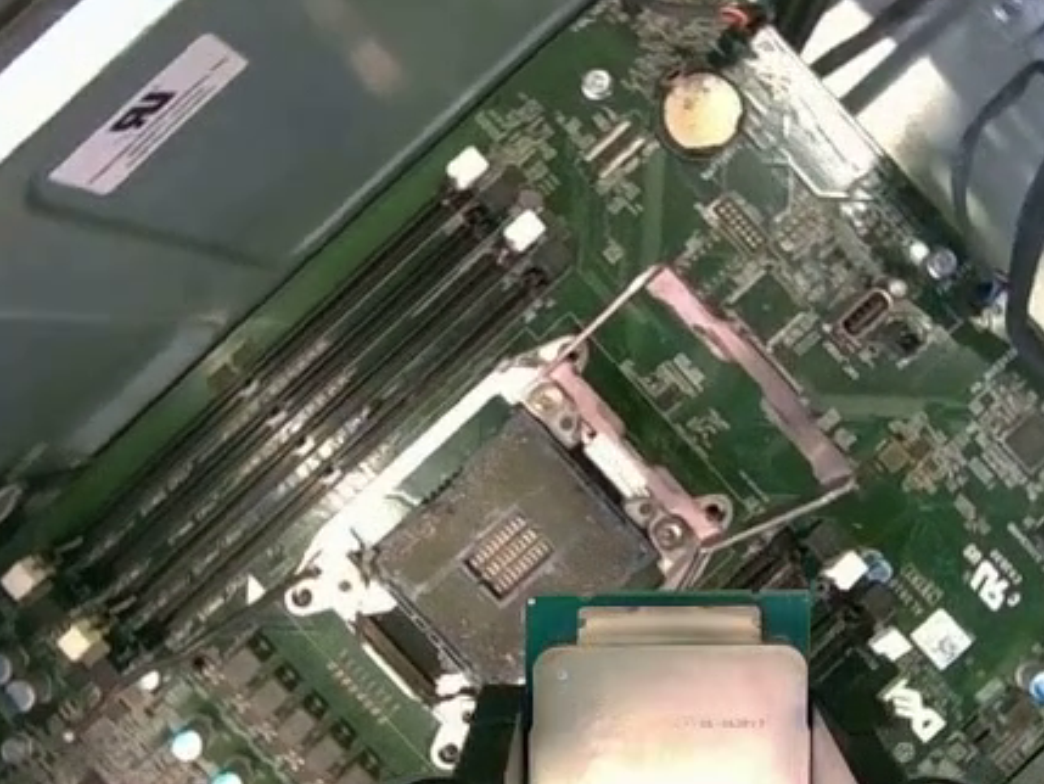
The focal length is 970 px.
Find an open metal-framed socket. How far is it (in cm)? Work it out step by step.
Pixel: (497, 549)
Opposite edges: (385, 612), (773, 365)
Apparent size = sqrt((773 - 385)^2 + (612 - 365)^2) = 460 px
Physical size: about 12.0 cm
Depth = focal length * physical size / apparent size = 970 * 12.0 / 460 = 25.3 cm
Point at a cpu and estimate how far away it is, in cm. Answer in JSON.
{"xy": [670, 768], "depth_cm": 14.9}
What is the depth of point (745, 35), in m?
0.24
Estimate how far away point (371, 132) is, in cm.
21.6
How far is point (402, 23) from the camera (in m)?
0.18
